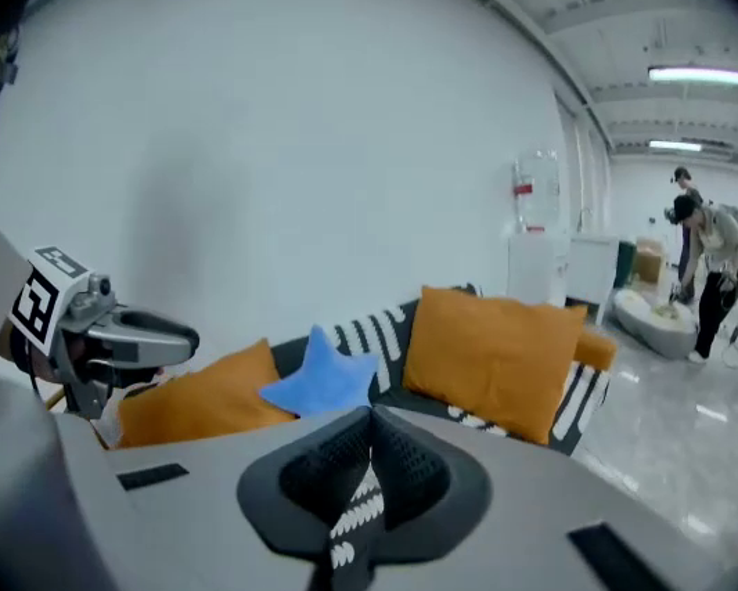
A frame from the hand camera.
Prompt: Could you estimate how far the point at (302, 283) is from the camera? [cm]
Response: 67.3 centimetres

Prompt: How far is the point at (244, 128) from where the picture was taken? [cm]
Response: 47.8 centimetres

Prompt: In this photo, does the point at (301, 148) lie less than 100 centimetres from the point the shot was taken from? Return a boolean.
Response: true

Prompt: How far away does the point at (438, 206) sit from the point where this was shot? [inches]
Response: 33.6 inches

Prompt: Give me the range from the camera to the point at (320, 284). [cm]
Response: 70.2 centimetres

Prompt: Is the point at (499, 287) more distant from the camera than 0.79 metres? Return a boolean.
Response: true

